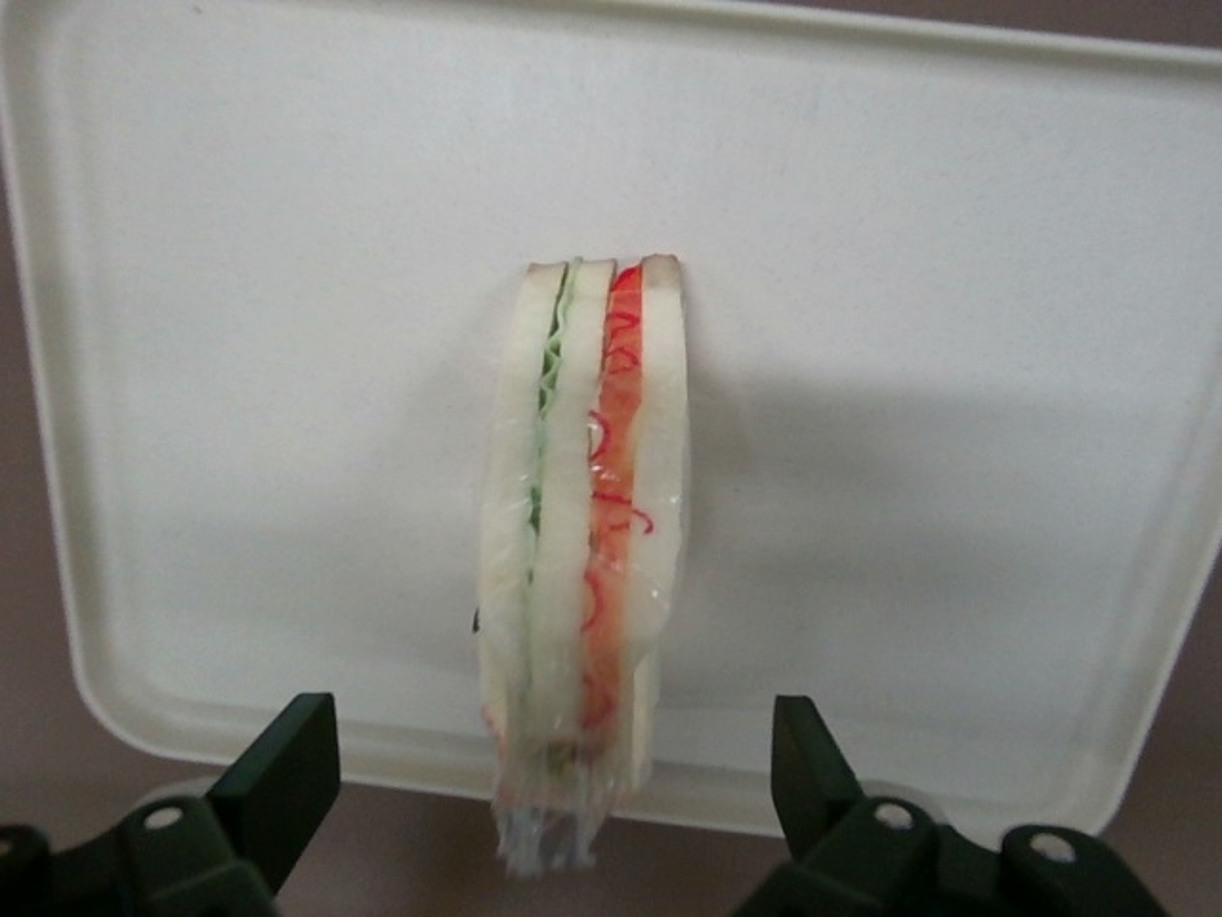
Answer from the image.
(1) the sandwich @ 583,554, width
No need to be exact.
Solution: 0.05 meters.
